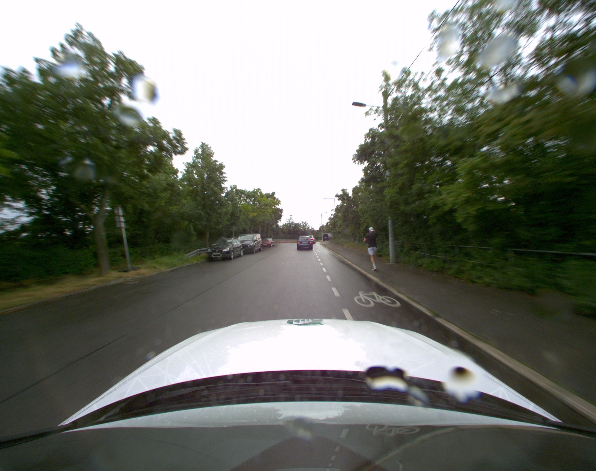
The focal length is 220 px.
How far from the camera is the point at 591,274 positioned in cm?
375

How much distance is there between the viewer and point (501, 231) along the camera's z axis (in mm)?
5761

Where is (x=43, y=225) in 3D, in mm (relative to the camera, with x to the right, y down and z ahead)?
(-13486, -453, 11635)

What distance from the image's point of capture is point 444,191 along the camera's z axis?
20.4 feet

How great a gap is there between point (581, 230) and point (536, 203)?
2.95ft

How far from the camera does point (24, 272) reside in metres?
8.86

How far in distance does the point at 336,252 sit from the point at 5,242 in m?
19.1

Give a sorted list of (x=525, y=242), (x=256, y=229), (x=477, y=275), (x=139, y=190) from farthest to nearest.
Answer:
1. (x=256, y=229)
2. (x=139, y=190)
3. (x=477, y=275)
4. (x=525, y=242)

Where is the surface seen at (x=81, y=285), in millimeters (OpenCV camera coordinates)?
(-7093, 1643, 7184)

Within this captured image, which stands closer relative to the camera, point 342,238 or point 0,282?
point 0,282

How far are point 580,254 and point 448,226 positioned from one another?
341 cm

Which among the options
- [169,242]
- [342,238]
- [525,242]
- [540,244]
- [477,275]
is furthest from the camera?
[342,238]

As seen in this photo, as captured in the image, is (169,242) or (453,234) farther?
(169,242)

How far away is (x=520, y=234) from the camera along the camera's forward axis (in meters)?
5.11

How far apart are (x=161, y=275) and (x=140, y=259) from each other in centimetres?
702

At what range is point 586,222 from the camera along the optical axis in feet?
13.2

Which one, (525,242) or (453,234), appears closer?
(525,242)

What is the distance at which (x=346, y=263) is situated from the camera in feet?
40.5

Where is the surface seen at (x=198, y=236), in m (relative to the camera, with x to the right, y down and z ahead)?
(-12.39, 0.29, 26.73)

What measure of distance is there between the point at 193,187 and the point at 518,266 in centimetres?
1822

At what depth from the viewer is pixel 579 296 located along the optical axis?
12.3 ft

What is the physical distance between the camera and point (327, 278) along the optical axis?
318 inches

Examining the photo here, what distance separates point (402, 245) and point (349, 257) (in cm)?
366
